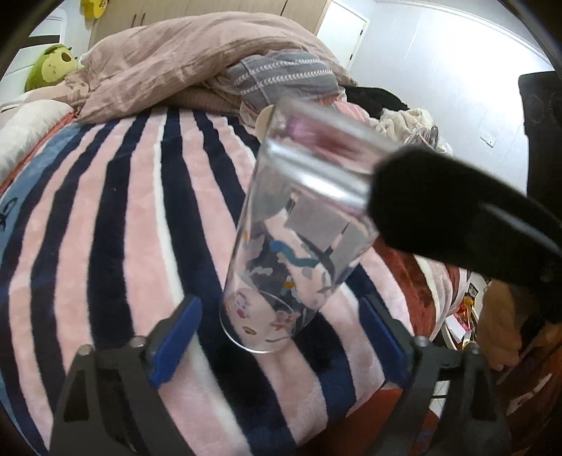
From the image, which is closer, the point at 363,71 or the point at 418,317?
the point at 418,317

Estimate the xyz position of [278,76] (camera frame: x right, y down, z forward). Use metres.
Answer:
(-0.005, -0.346, 0.372)

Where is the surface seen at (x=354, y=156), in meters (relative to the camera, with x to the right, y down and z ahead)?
(0.020, -0.022, 0.054)

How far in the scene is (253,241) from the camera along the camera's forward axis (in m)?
0.08

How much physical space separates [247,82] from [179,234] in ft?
1.31

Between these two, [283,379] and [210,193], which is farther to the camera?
[210,193]

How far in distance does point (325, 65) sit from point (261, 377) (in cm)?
61.5

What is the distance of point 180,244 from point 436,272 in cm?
32.2

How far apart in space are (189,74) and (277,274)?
0.51 meters

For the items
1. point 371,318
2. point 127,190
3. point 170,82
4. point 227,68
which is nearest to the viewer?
point 371,318

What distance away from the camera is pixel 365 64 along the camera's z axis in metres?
2.13

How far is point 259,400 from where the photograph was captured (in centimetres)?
10.9

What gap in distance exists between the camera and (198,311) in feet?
0.36

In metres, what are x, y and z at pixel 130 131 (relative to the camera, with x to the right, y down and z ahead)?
(-0.274, -0.193, 0.287)

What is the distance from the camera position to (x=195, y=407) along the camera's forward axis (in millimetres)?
91

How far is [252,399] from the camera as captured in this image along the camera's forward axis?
0.354ft

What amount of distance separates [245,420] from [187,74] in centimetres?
57.5

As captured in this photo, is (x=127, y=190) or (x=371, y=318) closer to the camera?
(x=371, y=318)

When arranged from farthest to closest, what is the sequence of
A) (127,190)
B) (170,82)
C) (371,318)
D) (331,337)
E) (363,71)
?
(363,71), (170,82), (127,190), (331,337), (371,318)

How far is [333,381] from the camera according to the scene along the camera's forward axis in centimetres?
13.2

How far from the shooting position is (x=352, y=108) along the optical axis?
0.64m

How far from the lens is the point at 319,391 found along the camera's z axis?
0.407 feet

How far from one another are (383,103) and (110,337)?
1.05m
